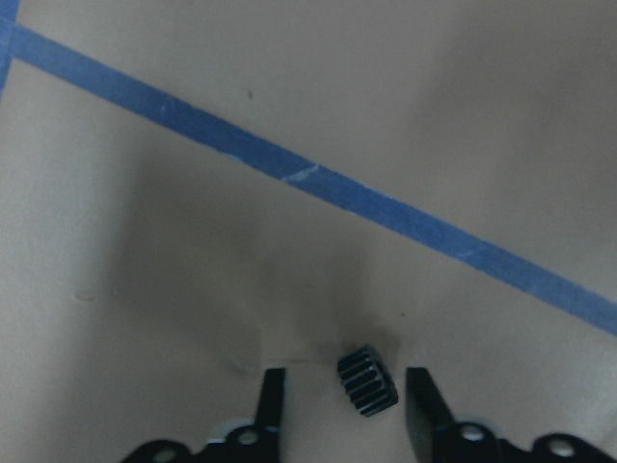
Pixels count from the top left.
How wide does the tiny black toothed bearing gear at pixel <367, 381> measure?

roughly 1.6 centimeters

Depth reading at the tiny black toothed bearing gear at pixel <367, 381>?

14.8 centimeters or so.

